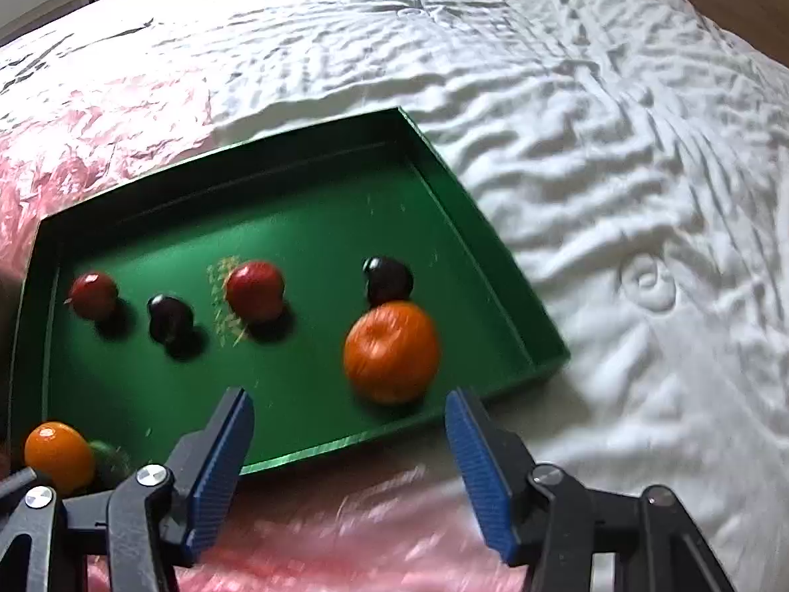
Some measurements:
Within the camera frame, is the green tray located at (314, 200) situated up or down from the orange located at (392, 353)?
Up.
Would a finger opening of 7 cm be wide enough for the orange located at (392, 353)?
Yes.
So to get the orange located at (392, 353) to the green tray located at (314, 200), are we moving it closer to the camera or farther from the camera?
Farther.
